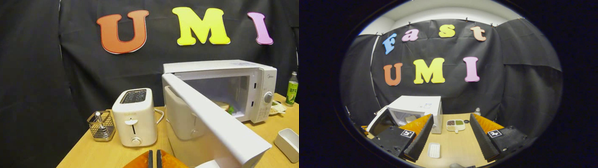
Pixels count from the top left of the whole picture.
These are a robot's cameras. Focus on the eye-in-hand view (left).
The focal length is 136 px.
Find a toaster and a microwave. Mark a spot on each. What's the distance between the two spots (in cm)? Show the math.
Toaster: at (134, 117), depth ≈ 35.6 cm
Microwave: at (227, 87), depth ≈ 53.2 cm
Difference in the image plane ≈ 37.7 cm
Depth difference = 53.2 − 35.6 = 17.6 cm
Distance = √(difference in the image plane² + depth difference²) = √(37.7² + 17.6²) = 41.6 cm
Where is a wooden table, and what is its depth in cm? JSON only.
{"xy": [87, 164], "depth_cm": 30.6}
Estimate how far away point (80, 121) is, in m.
0.727
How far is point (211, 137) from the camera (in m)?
0.108
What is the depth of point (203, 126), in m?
0.124
